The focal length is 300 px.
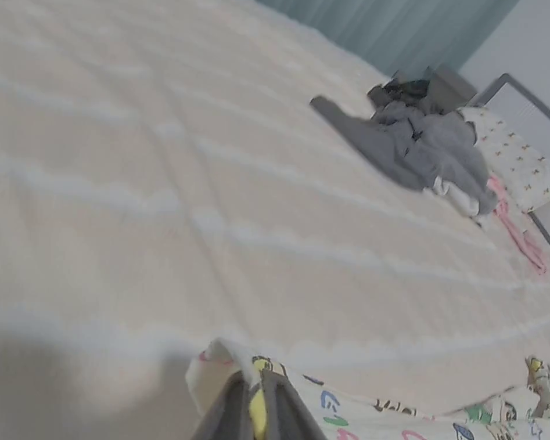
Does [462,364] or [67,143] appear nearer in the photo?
[67,143]

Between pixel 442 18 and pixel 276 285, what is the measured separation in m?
1.956

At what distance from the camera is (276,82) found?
15.84 inches

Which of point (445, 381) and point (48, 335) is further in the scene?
point (445, 381)

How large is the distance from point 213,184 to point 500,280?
18.42 inches

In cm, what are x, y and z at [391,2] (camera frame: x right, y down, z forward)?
(60.3, -109.9, 127.5)

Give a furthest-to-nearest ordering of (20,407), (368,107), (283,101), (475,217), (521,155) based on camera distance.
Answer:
(521,155) → (368,107) → (475,217) → (283,101) → (20,407)

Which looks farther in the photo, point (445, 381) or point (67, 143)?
point (445, 381)

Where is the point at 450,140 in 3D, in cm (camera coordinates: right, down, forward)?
(31.0, -14.0, 48.1)

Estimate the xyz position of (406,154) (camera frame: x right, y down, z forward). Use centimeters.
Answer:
(17.9, -8.8, 38.6)

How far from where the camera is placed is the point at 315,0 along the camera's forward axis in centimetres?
119.4

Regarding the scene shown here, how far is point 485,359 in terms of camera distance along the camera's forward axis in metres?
0.251

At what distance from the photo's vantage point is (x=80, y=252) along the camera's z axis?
0.124 metres

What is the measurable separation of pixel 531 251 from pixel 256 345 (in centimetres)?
83.4

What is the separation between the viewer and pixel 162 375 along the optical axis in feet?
0.367

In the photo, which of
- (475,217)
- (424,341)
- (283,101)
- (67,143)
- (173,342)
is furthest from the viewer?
(475,217)

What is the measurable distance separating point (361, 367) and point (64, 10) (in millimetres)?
452

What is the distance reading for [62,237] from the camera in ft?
0.403

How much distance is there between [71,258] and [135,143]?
0.315ft

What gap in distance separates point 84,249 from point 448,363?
0.271 meters

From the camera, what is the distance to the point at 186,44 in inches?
13.33

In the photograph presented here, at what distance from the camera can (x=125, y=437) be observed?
8.9 cm

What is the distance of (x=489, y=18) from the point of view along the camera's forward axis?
4.676ft
